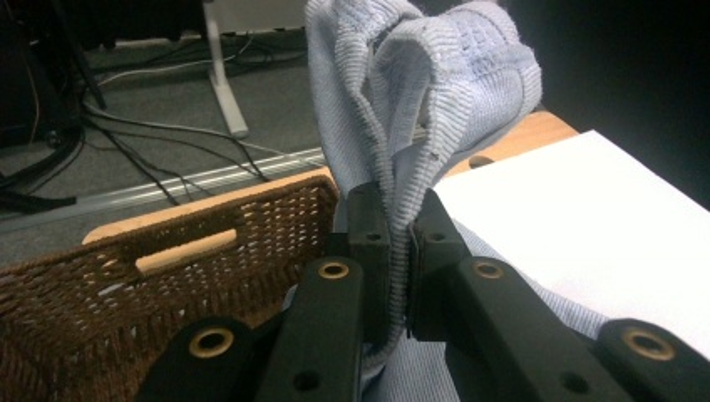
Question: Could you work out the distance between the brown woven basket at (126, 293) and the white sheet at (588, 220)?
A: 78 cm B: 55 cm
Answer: B: 55 cm

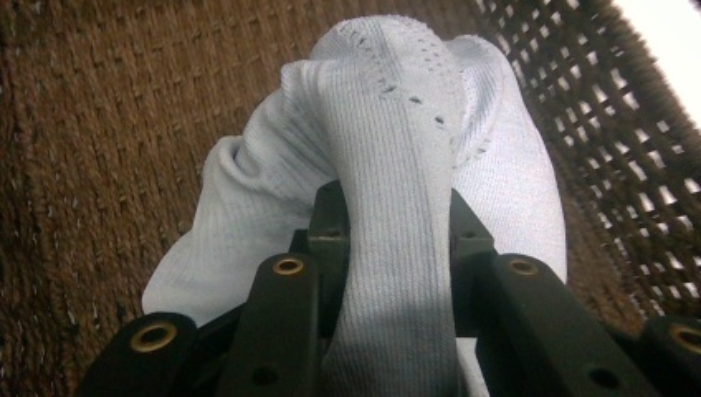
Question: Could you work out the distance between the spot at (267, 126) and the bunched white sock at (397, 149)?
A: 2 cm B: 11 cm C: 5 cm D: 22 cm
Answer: C: 5 cm

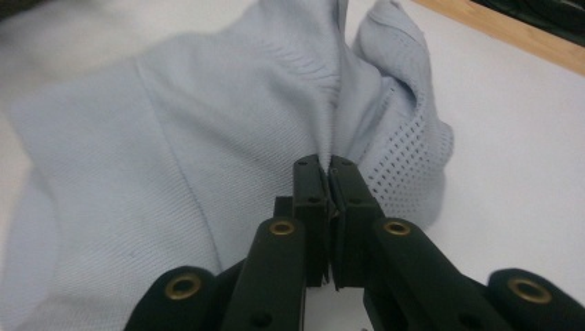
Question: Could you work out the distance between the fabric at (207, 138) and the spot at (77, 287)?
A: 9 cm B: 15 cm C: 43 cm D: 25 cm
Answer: A: 9 cm

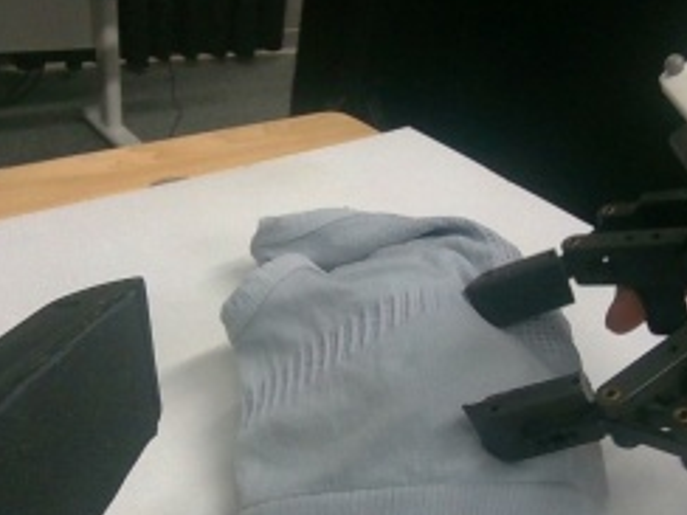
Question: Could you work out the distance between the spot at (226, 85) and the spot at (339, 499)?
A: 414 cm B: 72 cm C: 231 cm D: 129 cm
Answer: C: 231 cm

